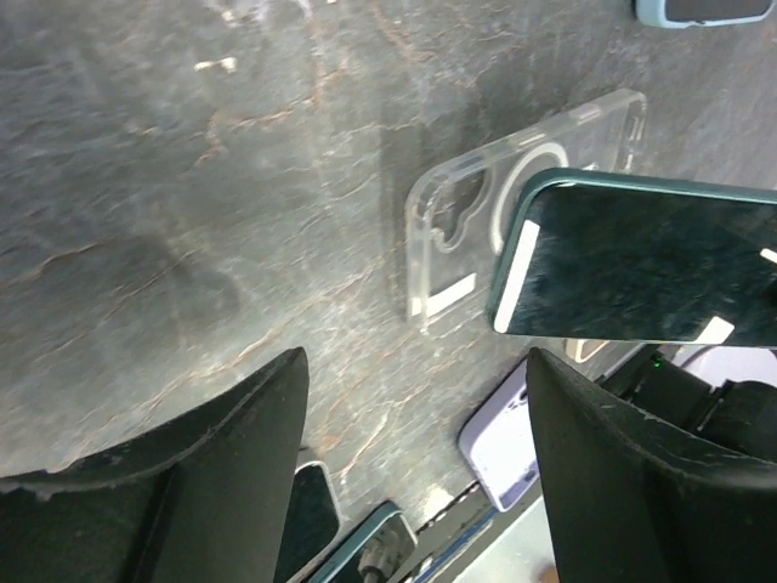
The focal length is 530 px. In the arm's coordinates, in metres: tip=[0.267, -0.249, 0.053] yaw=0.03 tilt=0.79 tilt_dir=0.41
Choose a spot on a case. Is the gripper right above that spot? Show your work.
Case: at (463, 194)
Spot straight below the gripper: (324, 291)
Error right in the picture ≈ 0.066 m
Error up in the picture ≈ 0.014 m
Picture right, in the arm's axes = (cos(yaw), sin(yaw)) = (cos(0.03), sin(0.03)) = (1.000, 0.030)
Picture up, in the arm's axes = (-sin(yaw), cos(yaw)) = (-0.030, 1.000)
Move = error right × picture right + error up × picture up = 0.066 × (1.000, 0.030) + 0.014 × (-0.030, 1.000) = (0.066, 0.016) m
New position = tip + move = (0.267, -0.249) + (0.066, 0.016) = (0.333, -0.233) m
Length of the move = √(0.066² + 0.016²) = 0.068 m
Lined up (within 0.02 m)? 0.068 ≥ 0.02, so no
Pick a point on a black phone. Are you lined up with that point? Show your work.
Black phone: at (645, 260)
Spot straight below the gripper: (324, 291)
Error right in the picture ≈ 0.086 m
Error up in the picture ≈ 0.005 m
Picture right, in the arm's axes = (cos(yaw), sin(yaw)) = (cos(0.03), sin(0.03)) = (1.000, 0.030)
Picture up, in the arm's axes = (-sin(yaw), cos(yaw)) = (-0.030, 1.000)
Move = error right × picture right + error up × picture up = 0.086 × (1.000, 0.030) + 0.005 × (-0.030, 1.000) = (0.086, 0.008) m
New position = tip + move = (0.267, -0.249) + (0.086, 0.008) = (0.353, -0.241) m
Length of the move = √(0.086² + 0.008²) = 0.086 m
Lined up (within 0.02 m)? 0.086 ≥ 0.02, so no
